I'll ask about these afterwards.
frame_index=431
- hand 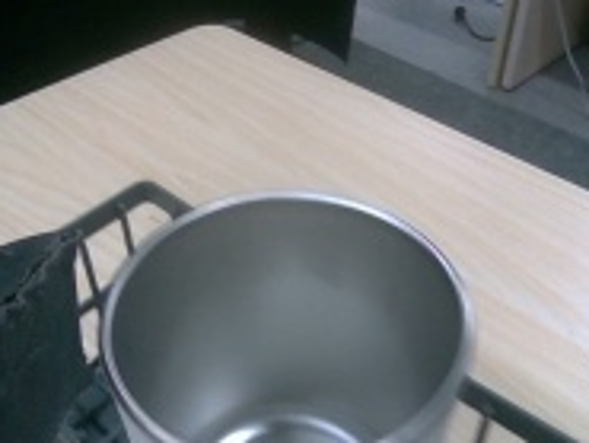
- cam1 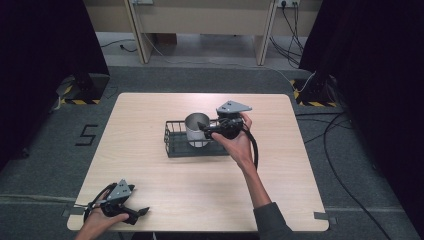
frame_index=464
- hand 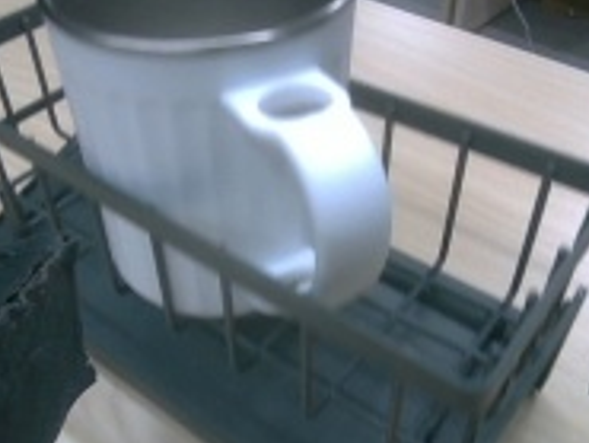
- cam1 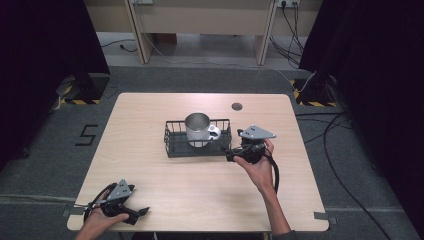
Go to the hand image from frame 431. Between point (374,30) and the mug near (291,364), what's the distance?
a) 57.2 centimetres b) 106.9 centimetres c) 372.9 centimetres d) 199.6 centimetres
d
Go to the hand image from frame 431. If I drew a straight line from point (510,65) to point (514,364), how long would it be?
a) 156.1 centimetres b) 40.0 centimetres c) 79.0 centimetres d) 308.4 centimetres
a
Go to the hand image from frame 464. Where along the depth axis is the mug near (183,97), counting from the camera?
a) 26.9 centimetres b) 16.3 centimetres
b
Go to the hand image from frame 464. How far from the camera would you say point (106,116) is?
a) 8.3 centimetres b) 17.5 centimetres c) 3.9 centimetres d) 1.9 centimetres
b
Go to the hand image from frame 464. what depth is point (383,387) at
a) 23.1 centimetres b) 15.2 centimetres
a
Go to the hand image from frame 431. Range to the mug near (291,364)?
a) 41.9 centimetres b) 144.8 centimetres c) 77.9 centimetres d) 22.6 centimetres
d
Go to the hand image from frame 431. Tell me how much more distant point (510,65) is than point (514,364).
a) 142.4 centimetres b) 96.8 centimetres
a
